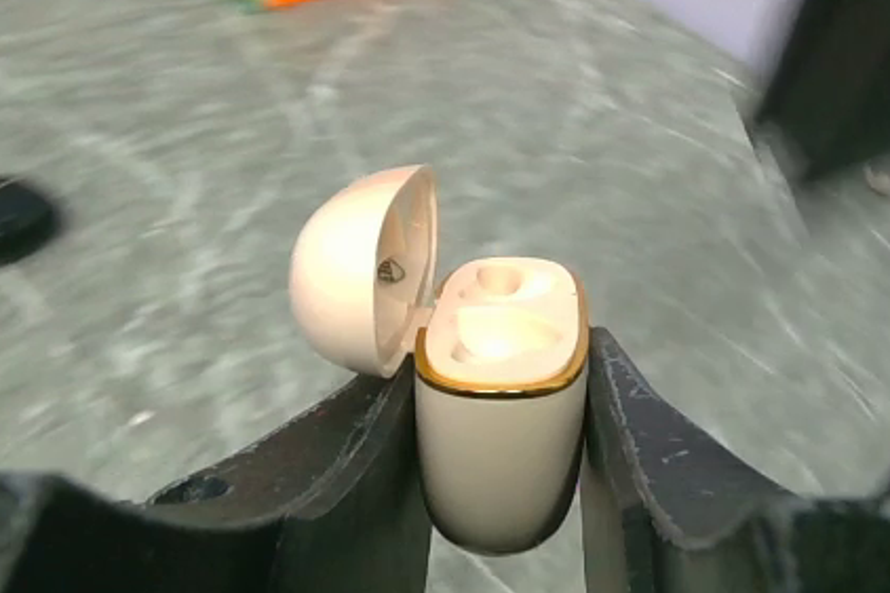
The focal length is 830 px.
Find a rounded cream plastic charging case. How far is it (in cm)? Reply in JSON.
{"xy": [500, 342], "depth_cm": 10.9}
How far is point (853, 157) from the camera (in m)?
0.193
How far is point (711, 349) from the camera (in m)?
0.476
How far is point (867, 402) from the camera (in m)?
0.475
